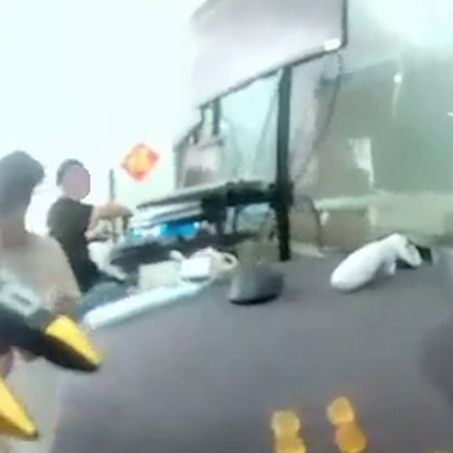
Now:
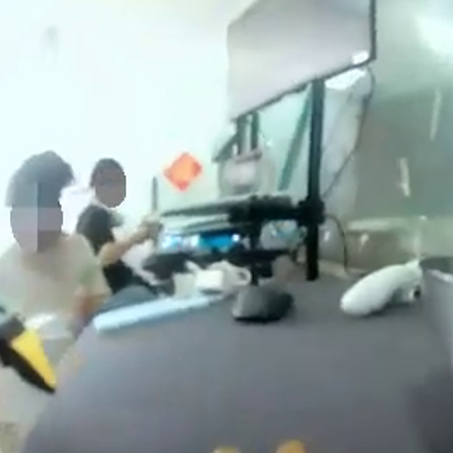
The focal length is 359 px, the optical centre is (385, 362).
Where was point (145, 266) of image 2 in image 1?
[111, 261]
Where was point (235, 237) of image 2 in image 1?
[200, 224]
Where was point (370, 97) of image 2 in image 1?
[336, 81]
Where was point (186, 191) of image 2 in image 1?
[144, 181]
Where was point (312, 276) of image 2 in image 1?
[284, 257]
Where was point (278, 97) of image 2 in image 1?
[245, 84]
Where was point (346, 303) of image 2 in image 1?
[336, 280]
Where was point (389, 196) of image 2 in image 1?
[351, 175]
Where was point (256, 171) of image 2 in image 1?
[218, 157]
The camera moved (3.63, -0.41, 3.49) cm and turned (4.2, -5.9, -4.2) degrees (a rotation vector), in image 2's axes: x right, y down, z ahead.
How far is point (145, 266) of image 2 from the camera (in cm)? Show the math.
Match in image 1: (111, 261)
Lens distortion: too large to triangulate
Estimated depth ≈ 138.9 cm
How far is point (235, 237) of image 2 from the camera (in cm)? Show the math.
Match in image 1: (200, 224)
Lens distortion: too large to triangulate
Estimated depth ≈ 144.5 cm
